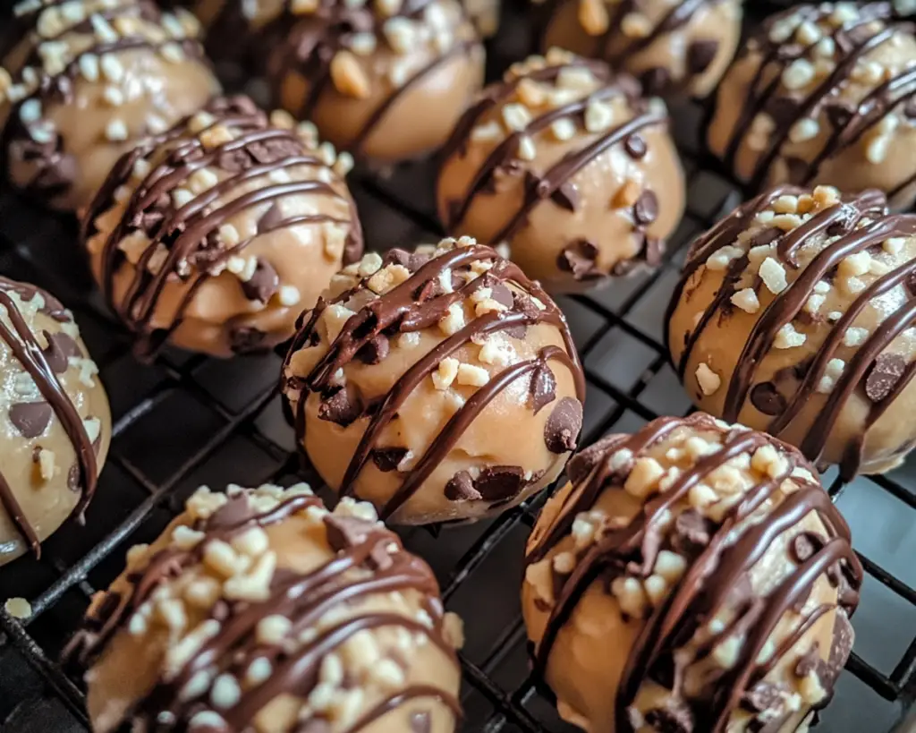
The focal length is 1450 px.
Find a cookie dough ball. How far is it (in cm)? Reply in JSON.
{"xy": [434, 383], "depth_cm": 16.8}
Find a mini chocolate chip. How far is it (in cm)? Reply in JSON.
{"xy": [564, 426], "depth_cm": 17.5}
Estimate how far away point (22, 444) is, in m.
0.172
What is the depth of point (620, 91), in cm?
20.5
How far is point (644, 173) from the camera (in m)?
0.200
